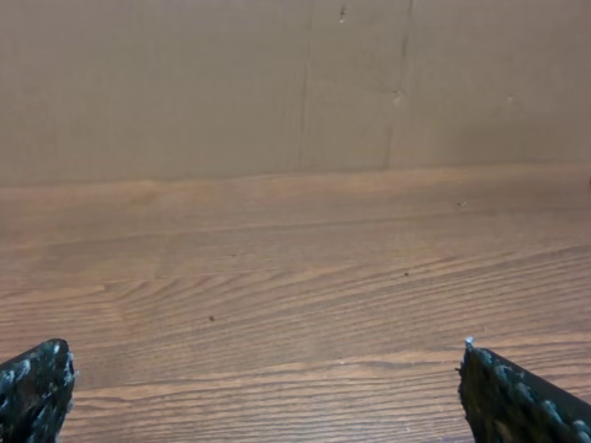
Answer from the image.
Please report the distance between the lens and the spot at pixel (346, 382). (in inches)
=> The depth is 11.7 inches.
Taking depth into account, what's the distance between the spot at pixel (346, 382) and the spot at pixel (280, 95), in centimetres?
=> Somewhere around 42.1 centimetres.
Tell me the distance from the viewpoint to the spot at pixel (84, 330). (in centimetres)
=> About 32.4 centimetres.
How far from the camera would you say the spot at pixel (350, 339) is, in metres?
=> 0.336 metres from the camera.
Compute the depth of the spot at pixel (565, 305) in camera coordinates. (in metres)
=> Approximately 0.386 metres.
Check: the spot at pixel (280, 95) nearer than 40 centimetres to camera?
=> No.
